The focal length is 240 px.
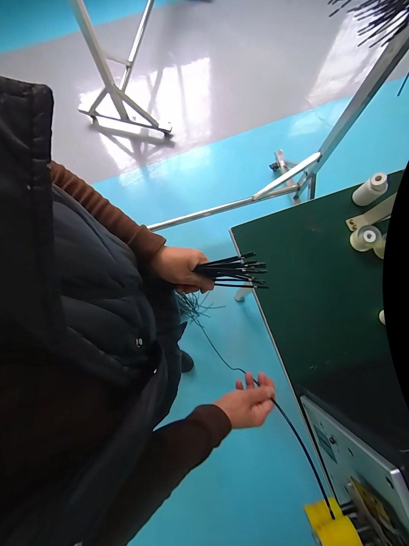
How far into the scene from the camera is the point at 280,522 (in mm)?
1162

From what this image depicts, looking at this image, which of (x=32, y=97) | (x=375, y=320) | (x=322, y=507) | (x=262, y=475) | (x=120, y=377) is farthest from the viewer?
(x=262, y=475)

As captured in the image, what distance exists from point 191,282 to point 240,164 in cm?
125.4

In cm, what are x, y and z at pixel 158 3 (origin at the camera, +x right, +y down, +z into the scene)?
(-32.2, -188.1, 167.1)

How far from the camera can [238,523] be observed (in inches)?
47.46

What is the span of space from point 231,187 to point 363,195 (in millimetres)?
974

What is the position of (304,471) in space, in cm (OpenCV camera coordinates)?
(53.6, 106.3, 128.2)

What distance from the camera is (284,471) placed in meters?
1.318

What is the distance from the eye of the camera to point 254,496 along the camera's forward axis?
4.209 feet

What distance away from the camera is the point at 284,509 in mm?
1198

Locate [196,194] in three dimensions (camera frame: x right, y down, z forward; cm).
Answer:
(-4.7, -47.0, 142.7)

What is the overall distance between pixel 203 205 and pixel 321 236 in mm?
945

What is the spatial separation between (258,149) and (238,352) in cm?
117.0

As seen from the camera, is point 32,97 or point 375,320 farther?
point 375,320

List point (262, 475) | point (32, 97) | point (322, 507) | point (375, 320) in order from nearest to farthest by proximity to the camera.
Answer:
1. point (32, 97)
2. point (322, 507)
3. point (375, 320)
4. point (262, 475)

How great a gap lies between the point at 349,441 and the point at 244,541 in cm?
134.4

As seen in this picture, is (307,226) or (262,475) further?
(262,475)

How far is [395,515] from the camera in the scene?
0.246 m

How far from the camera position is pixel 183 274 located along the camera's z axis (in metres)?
0.364

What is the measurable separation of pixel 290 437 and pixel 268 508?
0.351 meters

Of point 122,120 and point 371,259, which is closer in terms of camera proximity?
point 371,259

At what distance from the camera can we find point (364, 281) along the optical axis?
1.759ft

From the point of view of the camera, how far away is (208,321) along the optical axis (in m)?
1.140
